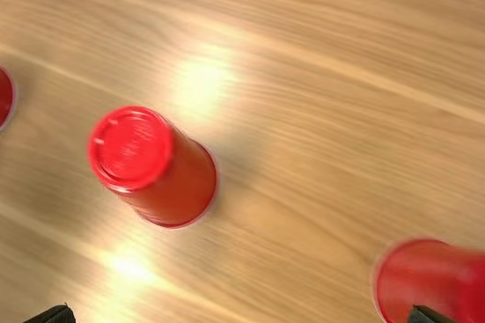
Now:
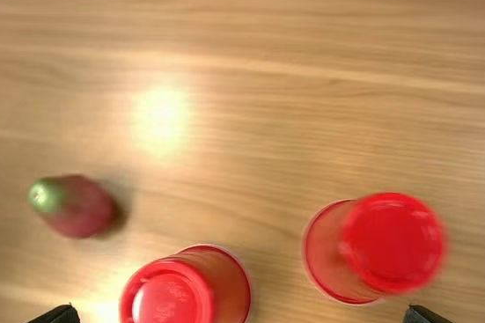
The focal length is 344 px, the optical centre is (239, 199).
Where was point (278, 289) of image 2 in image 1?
[340, 307]
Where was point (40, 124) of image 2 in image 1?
[131, 83]
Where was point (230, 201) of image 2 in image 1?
[311, 210]
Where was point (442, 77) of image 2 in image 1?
out of view
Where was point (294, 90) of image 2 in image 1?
[400, 112]
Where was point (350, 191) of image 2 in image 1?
[434, 229]
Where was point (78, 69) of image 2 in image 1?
[181, 35]
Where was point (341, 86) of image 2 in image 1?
[449, 120]
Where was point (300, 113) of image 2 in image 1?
[401, 138]
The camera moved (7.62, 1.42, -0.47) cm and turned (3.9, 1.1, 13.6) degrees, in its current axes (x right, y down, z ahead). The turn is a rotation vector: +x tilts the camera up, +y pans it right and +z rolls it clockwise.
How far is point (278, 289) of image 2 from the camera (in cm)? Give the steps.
In image 1: (340, 307)
Lens distortion: small
With the camera's turn undone = (340, 307) rotated by (-3.9, -1.1, -13.6) degrees = (361, 306)
Parallax in x = 361 - 278 = 83 px
Pixels from centre = 361 - 239 = 122 px
Depth = (focal length × move right - pixels from centre × move ahead) / parallax = (344 × 7.62 - 122 × (-0.47)) / 83 = (2621.28 - (-57.34)) / 83 = 2678.62 / 83 = 32.3 cm
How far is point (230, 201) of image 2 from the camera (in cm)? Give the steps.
In image 1: (311, 210)
Lens distortion: small
With the camera's turn undone = (311, 210) rotated by (-3.9, -1.1, -13.6) degrees = (308, 217)
Parallax in x = 308 - 230 = 78 px
Pixels from centre = 308 - 239 = 69 px
Depth = (focal length × move right - pixels from centre × move ahead) / parallax = (344 × 7.62 - 69 × (-0.47)) / 78 = (2621.28 - (-32.43)) / 78 = 2653.71 / 78 = 34.0 cm
